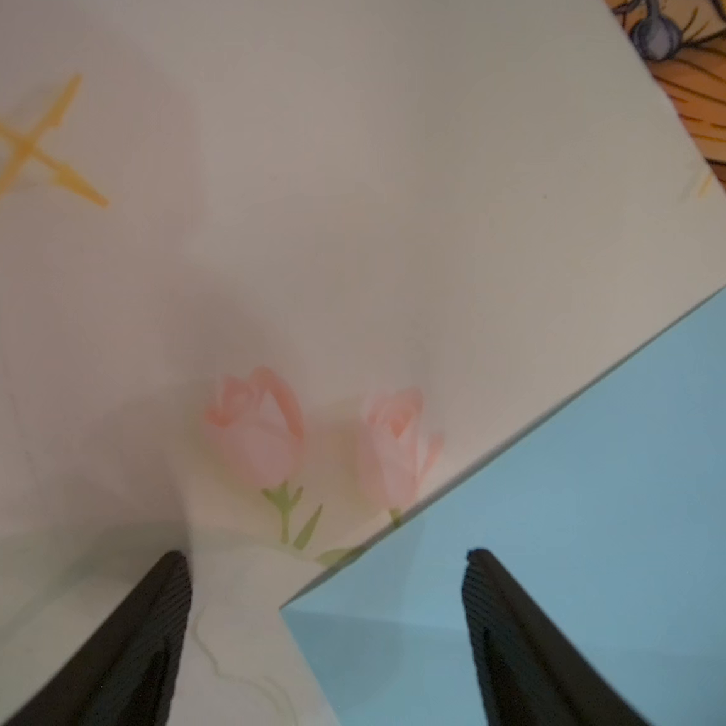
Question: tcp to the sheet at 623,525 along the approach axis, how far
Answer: Around 39 mm forward.

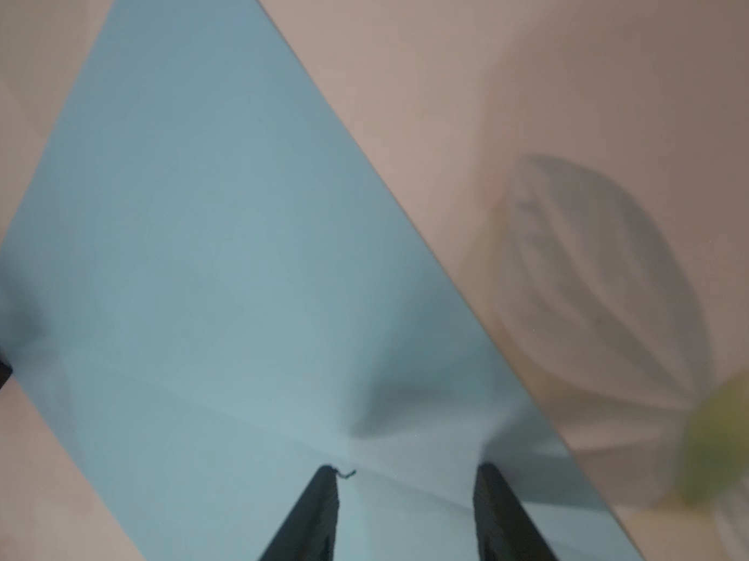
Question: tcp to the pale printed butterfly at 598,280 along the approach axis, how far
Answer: Around 9 mm forward.

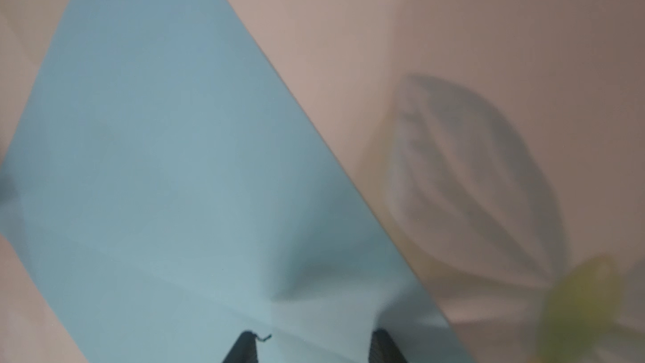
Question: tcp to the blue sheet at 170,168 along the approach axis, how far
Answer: Around 39 mm forward.

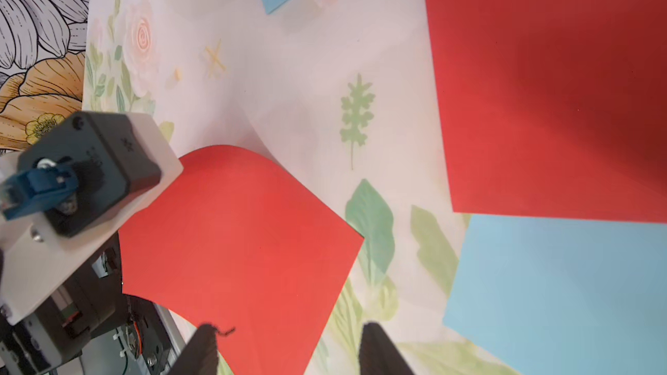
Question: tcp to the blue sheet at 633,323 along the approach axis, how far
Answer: Around 20 mm forward.

